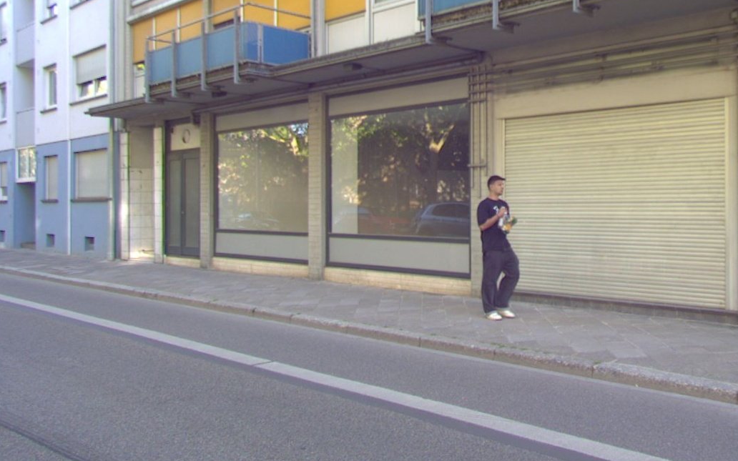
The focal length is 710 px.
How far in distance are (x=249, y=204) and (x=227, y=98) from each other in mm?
2779

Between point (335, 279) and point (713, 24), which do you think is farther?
point (335, 279)

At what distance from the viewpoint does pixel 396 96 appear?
1187 cm

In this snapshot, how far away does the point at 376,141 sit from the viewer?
19.5m

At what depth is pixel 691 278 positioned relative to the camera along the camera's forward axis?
813 cm

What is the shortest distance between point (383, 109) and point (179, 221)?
7.26 meters

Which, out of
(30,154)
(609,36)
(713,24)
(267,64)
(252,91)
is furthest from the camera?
(30,154)

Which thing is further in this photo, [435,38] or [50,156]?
[50,156]

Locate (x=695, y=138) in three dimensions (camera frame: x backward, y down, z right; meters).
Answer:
(-8.03, -1.05, 3.87)

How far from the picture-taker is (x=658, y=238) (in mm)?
8408

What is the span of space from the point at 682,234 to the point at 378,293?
509cm

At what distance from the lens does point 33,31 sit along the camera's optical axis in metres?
24.8

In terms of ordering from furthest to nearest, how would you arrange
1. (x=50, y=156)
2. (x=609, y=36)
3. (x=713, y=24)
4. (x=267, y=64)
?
1. (x=50, y=156)
2. (x=267, y=64)
3. (x=609, y=36)
4. (x=713, y=24)

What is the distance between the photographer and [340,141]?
44.2 feet

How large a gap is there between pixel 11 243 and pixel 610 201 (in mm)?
23312

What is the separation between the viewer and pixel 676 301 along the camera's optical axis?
27.2ft

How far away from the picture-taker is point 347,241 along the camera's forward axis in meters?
12.9

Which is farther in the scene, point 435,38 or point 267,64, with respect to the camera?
point 267,64

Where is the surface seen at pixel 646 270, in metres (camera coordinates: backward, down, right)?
(-8.58, 0.49, 3.46)

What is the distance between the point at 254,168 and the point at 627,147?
10.1m

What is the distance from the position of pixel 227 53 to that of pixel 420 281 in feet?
17.4

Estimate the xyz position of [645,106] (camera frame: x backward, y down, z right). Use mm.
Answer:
(-8476, -1496, 3442)

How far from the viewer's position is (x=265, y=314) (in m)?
10.4
